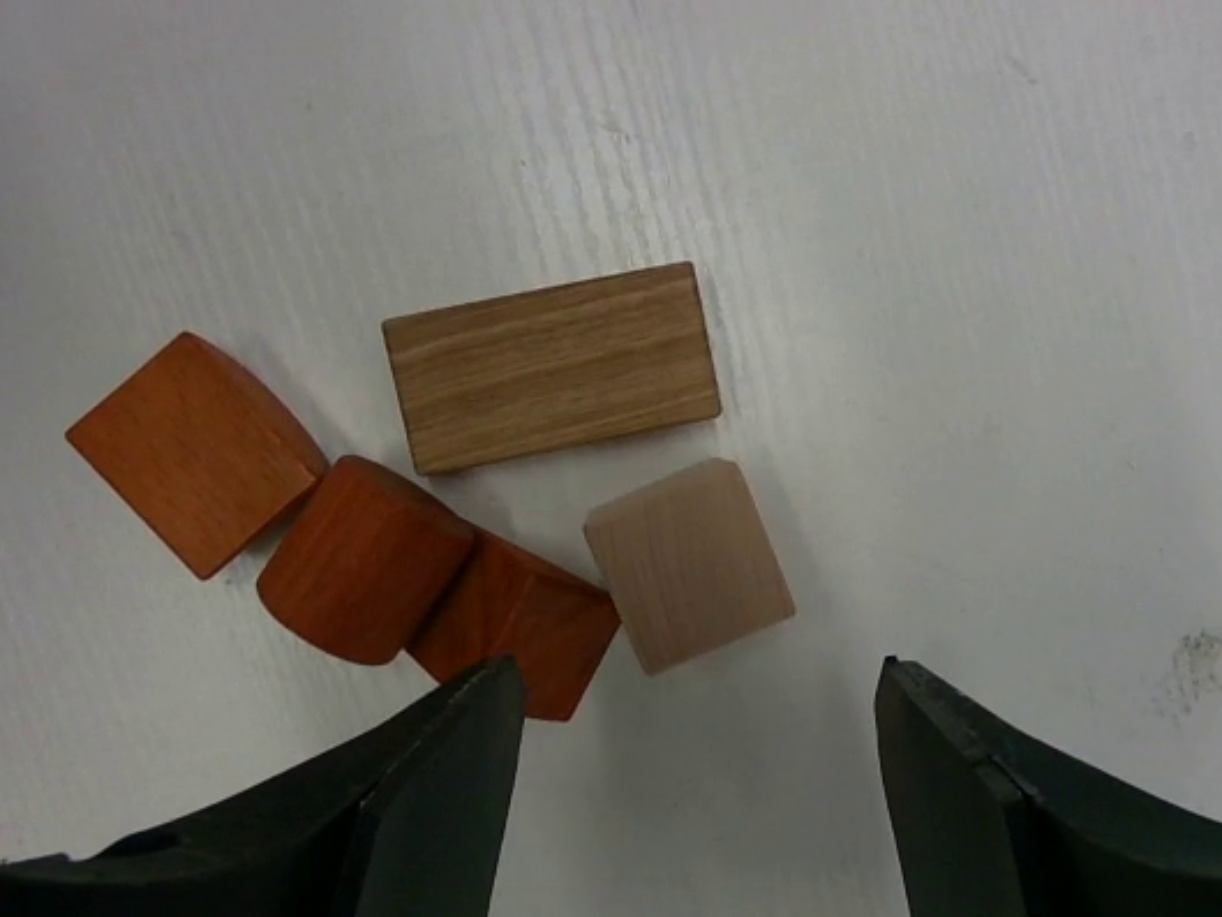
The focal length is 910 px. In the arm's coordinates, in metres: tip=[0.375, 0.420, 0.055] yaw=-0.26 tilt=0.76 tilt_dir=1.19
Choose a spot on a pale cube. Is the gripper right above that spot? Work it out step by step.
Pale cube: at (689, 564)
Spot straight below the gripper: (686, 657)
Gap right in the image: about 0.001 m
Gap up in the image: about 0.017 m
Image right, in the arm's axes = (cos(yaw), sin(yaw)) = (cos(-0.26), sin(-0.26)) = (0.966, -0.257)
Image up, in the arm's axes = (-sin(yaw), cos(yaw)) = (0.257, 0.966)
Move = gap right * image right + gap up * image up = 0.001 * (0.966, -0.257) + 0.017 * (0.257, 0.966) = (0.005, 0.016) m
Goal = tip + move = (0.375, 0.420) + (0.005, 0.016) = (0.380, 0.436) m
Distance to move = sqrt(0.005^2 + 0.016^2) = 0.017 m
Lined up (within 0.02 m)? 0.017 < 0.02, so yes
